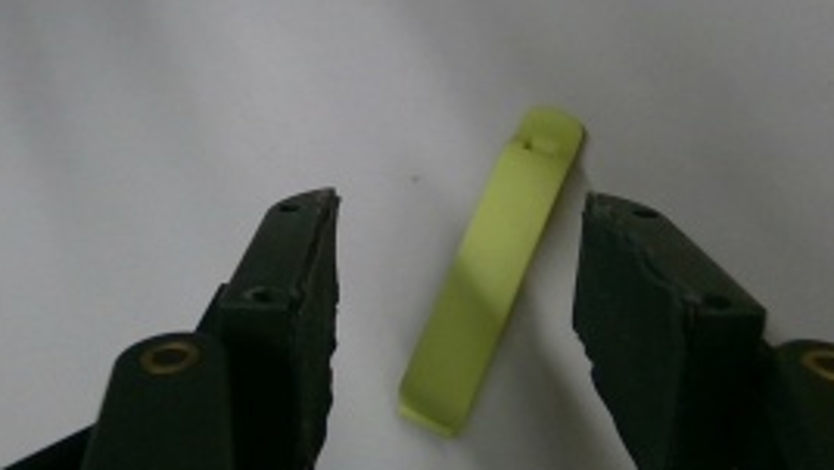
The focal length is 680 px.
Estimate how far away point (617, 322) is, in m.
0.09
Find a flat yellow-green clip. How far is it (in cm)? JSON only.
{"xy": [493, 272], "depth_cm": 12.4}
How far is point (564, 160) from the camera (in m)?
0.13
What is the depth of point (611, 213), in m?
0.09
